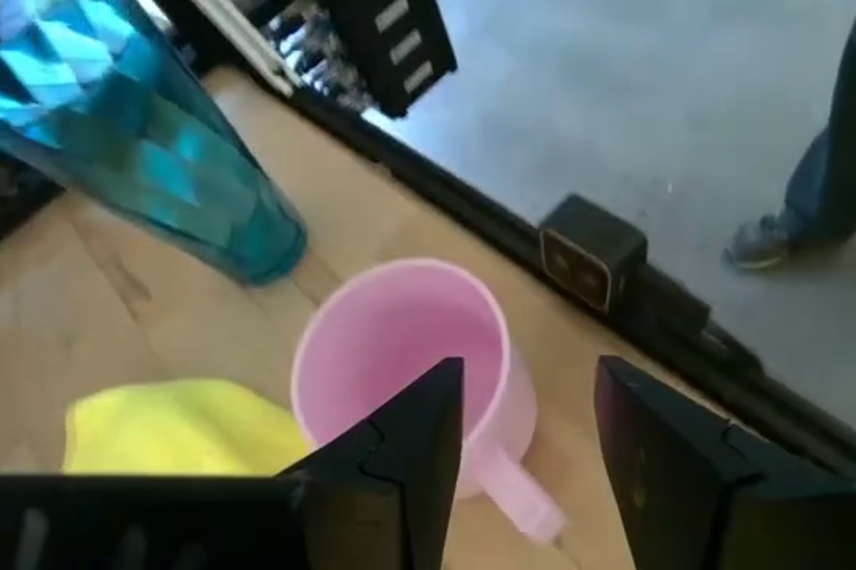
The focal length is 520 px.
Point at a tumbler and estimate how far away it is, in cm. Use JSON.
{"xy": [126, 135], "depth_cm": 23.6}
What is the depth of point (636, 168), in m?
1.279
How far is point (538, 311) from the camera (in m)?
0.293
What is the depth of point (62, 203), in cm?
45.6
